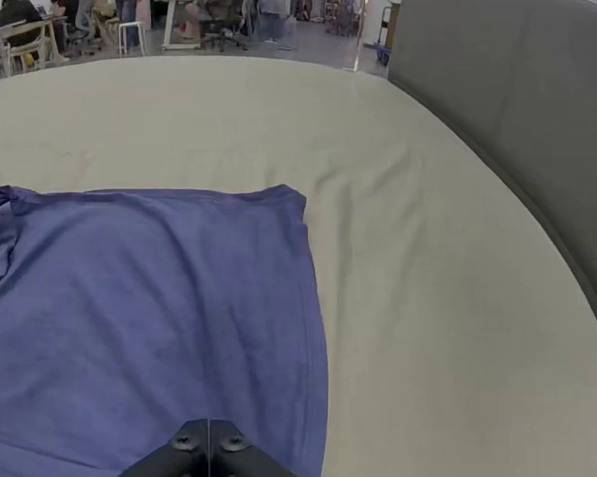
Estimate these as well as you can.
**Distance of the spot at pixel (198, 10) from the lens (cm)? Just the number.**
326.6

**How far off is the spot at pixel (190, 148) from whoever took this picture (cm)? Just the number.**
50.7

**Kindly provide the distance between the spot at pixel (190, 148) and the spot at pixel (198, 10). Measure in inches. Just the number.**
155.9

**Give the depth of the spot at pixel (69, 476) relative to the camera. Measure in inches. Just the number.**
5.5

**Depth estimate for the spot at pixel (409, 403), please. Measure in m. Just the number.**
0.260

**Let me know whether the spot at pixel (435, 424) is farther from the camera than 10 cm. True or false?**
true

